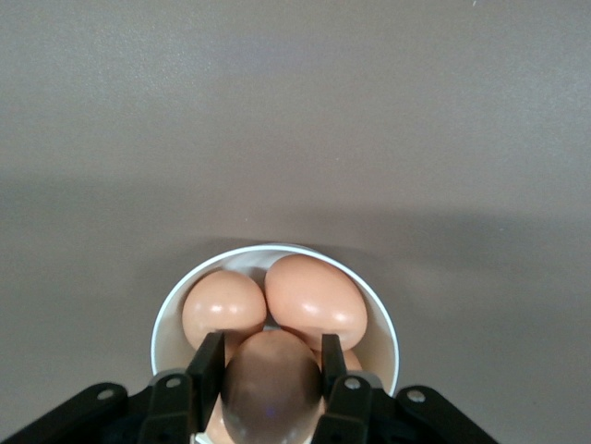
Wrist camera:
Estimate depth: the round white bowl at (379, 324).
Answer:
~7.1 inches
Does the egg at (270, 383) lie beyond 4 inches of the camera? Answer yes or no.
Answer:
yes
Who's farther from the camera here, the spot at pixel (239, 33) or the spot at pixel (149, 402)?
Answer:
the spot at pixel (239, 33)
